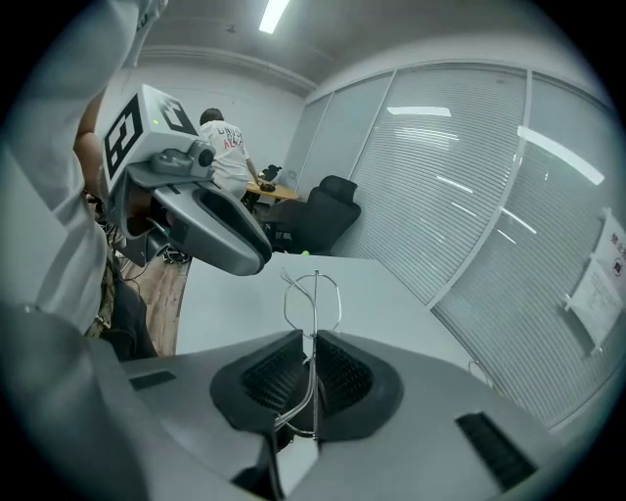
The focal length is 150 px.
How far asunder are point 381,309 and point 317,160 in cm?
173.9

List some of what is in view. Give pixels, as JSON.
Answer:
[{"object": "glasses", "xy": [317, 294]}]

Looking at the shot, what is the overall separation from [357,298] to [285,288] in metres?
0.266

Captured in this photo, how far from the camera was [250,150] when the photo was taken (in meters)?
2.250

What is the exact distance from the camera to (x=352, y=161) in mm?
1146

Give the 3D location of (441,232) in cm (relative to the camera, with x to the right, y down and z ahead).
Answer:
(66.2, -10.6, 62.3)

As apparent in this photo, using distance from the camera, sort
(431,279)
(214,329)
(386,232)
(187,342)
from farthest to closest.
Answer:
(386,232) → (431,279) → (214,329) → (187,342)

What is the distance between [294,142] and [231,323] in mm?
2837

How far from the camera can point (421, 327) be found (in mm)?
491

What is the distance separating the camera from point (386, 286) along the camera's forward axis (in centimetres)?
67.8

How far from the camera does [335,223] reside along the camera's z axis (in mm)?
1094

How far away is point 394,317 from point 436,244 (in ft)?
1.544

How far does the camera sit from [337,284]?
546 mm

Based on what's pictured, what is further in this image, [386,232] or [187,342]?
[386,232]

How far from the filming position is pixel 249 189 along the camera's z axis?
1.350 metres

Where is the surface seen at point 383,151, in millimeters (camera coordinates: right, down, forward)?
(511, -742, 896)

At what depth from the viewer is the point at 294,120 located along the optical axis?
2157 mm

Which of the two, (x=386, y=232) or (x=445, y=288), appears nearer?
(x=445, y=288)
